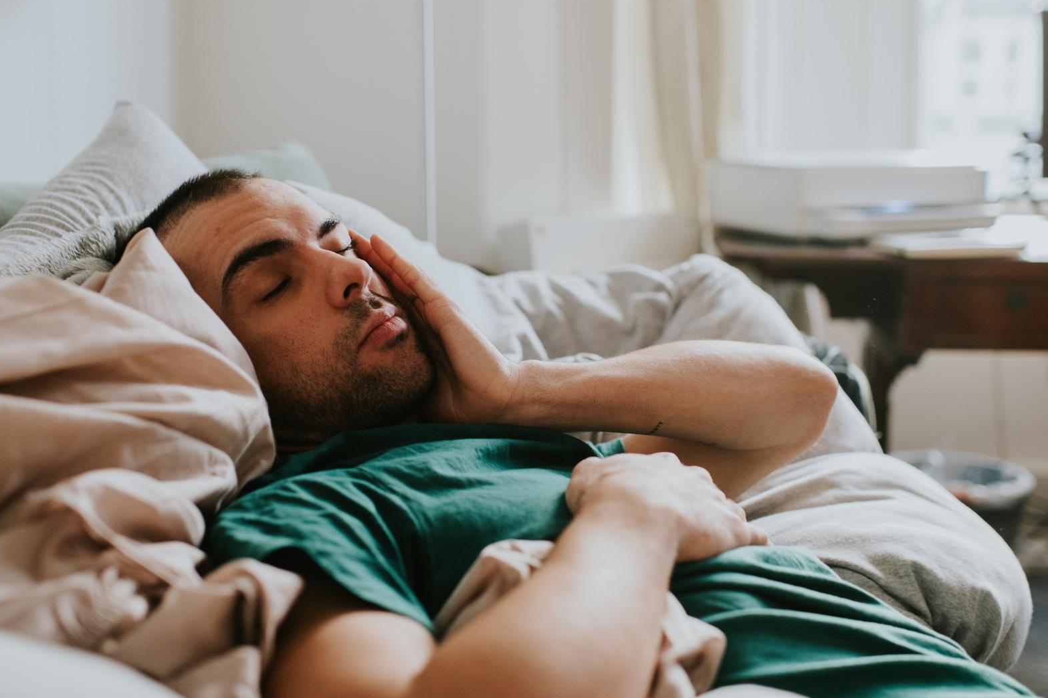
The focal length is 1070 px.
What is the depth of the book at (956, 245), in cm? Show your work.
Edges: (871, 245), (1024, 242)
Physical span ≈ 28.5 cm
Span in the image = √((1024 − 871)² + (245 − 242)²) = 153 px
Depth = focal length × physical span / span in the image = 1070 × 28.5 / 153 = 199.3 cm
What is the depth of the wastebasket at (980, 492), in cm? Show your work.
Edges: (896, 452), (1015, 545)
Physical span ≈ 34.8 cm
Span in the image = √((1015 − 896)² + (545 − 452)²) = 151 px
Depth = focal length × physical span / span in the image = 1070 × 34.8 / 151 = 246.6 cm
